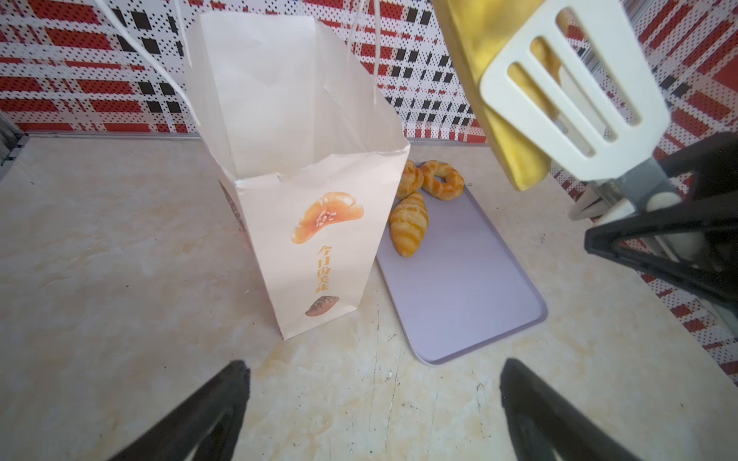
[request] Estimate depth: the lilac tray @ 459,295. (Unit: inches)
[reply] about 16.9 inches
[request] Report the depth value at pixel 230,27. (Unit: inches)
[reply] about 9.6 inches
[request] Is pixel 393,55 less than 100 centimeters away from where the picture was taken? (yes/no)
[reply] yes
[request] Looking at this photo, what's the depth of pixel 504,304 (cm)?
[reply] about 43.9 centimeters
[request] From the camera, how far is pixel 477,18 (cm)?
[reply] about 11.4 centimeters
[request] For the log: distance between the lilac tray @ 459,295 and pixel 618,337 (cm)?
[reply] about 30.1 centimeters
